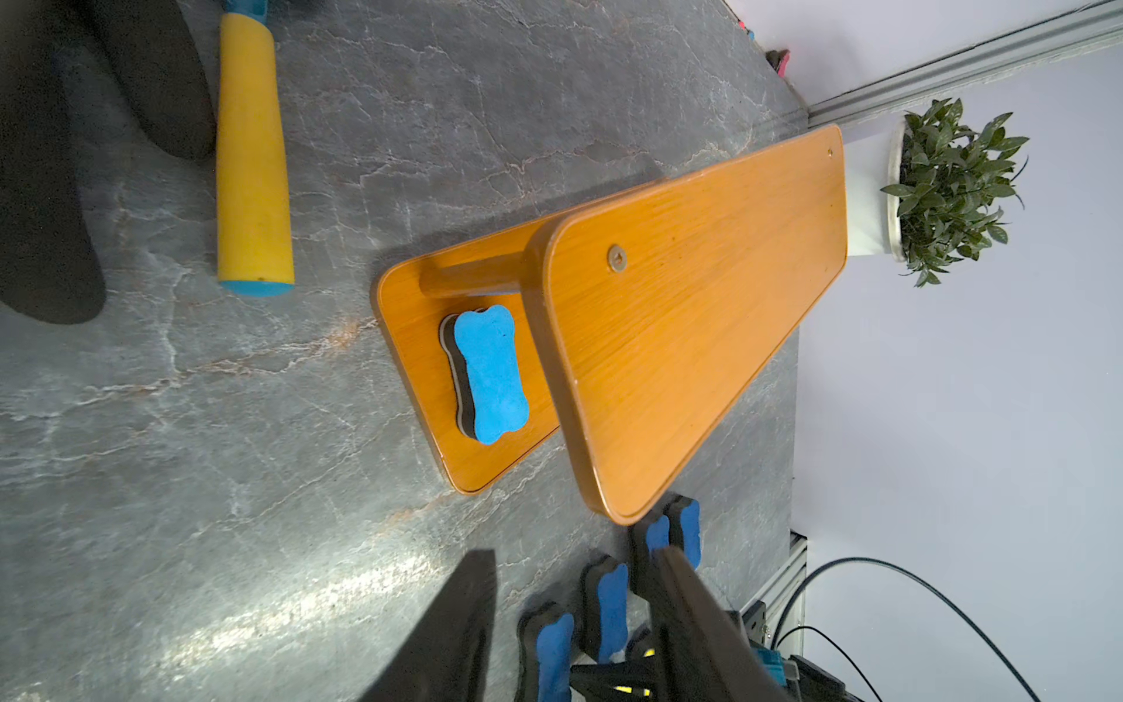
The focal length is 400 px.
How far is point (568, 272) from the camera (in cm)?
10.7
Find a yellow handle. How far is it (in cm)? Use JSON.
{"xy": [255, 230], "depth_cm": 15.5}
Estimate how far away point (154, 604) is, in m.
0.156
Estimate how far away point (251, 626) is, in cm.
17.7
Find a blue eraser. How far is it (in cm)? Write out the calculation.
Position in the image: (477, 334)
Endpoints: (473, 311), (499, 437)
Size in pixels = √((499 - 473)² + (437 - 311)²) = 129 px
True size ≈ 6.9 cm
Distance = focal length × true size / size in pixels = 400 × 6.9 / 129 = 21.4 cm
